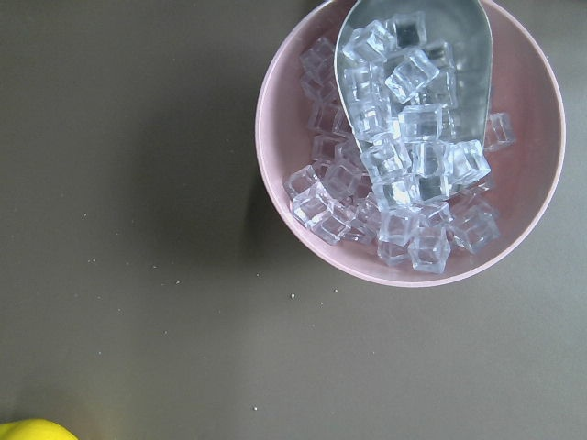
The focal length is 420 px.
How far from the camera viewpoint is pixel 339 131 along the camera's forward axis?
327 millimetres

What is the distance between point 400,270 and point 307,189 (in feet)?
0.282

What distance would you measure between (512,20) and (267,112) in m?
0.168

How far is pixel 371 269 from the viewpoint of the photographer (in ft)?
0.945

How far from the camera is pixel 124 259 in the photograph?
1.177 feet

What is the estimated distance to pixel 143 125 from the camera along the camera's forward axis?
1.189ft

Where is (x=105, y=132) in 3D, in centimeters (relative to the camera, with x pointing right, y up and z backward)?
(-16.1, 7.4, -36.2)

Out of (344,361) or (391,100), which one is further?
(344,361)

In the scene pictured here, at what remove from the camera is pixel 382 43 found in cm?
27.3

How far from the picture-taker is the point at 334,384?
14.08 inches

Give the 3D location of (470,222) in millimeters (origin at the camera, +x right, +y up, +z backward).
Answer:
(119, -2, -288)

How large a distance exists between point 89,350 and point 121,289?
5.8cm

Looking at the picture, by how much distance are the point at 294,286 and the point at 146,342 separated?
0.134 m

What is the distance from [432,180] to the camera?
0.278 metres

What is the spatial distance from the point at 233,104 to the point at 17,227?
21.1 centimetres

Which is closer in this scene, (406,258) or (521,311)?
(406,258)

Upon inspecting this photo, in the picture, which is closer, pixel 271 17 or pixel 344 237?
pixel 344 237

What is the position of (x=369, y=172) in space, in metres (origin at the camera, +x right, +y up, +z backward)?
(0.050, 0.031, -0.283)

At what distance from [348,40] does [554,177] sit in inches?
6.20

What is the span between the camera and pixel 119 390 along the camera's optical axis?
1.167 feet

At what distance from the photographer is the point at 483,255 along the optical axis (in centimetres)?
27.6
